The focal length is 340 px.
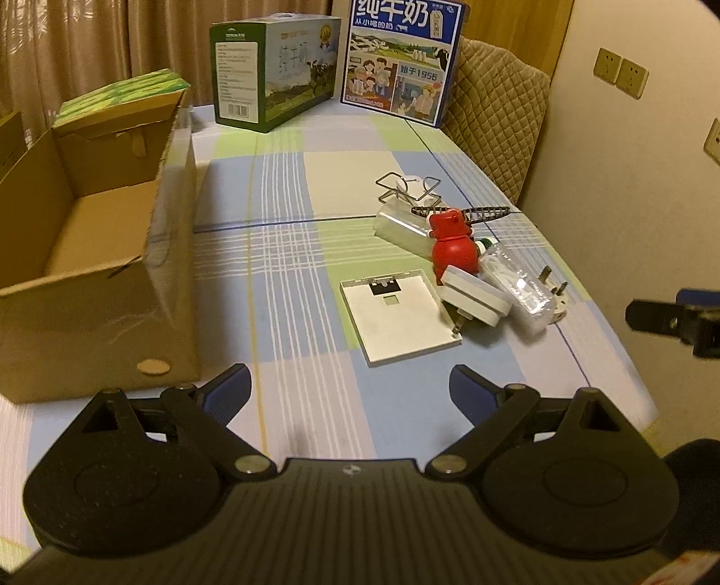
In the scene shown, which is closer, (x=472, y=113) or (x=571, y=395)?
(x=571, y=395)

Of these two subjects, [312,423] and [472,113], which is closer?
[312,423]

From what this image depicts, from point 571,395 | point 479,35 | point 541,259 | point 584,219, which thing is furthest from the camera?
point 584,219

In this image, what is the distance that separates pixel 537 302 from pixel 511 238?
0.546 feet

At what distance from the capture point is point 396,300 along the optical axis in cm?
31.1

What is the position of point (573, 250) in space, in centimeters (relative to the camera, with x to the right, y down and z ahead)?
(65.4, -10.6, 83.7)

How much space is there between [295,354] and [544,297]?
0.219 meters

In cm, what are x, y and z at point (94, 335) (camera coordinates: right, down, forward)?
(-15.6, 3.0, 15.8)

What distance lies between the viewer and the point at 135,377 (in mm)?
201

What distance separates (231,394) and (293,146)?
18.51 inches

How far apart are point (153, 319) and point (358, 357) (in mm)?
159

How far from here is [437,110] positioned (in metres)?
0.600

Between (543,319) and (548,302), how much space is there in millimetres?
18

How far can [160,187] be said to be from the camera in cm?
18.3

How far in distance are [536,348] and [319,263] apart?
0.761 feet

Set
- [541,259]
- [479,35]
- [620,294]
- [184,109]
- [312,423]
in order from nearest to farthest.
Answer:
[312,423], [184,109], [541,259], [479,35], [620,294]

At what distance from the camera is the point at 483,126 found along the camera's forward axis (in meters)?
0.752

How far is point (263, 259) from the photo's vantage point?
33.1 centimetres

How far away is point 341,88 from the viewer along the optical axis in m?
0.647

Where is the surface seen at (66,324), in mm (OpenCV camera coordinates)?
(-166, 22, 142)

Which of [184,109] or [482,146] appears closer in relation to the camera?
[184,109]

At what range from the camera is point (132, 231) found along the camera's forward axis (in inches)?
13.22

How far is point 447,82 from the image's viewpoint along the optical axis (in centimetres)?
55.1
